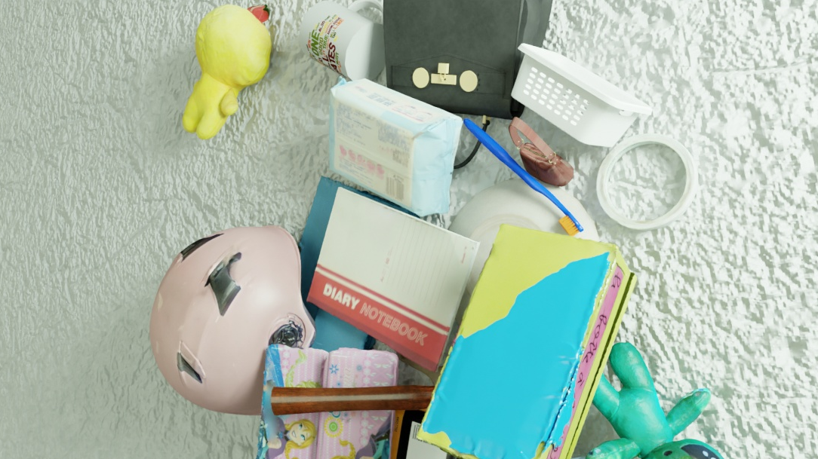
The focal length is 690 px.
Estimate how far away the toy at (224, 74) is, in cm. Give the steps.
Edges: (228, 4), (206, 139)
Real span ≈ 19.5 cm
Span in pixels = √((228 - 206)² + (139 - 4)²) = 137 px
Depth = focal length × real span / span in pixels = 690 × 19.5 / 137 = 98.2 cm
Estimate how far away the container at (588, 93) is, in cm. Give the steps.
Edges: (523, 43), (648, 114)
Real span ≈ 14.2 cm
Span in pixels = √((648 - 523)² + (114 - 43)²) = 144 px
Depth = focal length × real span / span in pixels = 690 × 14.2 / 144 = 68.0 cm
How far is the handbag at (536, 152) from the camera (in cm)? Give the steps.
Edges: (508, 127), (567, 183)
Real span ≈ 8.0 cm
Span in pixels = √((567 - 508)² + (183 - 127)²) = 81 px
Depth = focal length × real span / span in pixels = 690 × 8.0 / 81 = 68.1 cm
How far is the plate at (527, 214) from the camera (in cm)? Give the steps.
Edges: (466, 288), (597, 231)
Real span ≈ 15.3 cm
Span in pixels = √((597 - 466)² + (288 - 231)²) = 143 px
Depth = focal length × real span / span in pixels = 690 × 15.3 / 143 = 73.8 cm
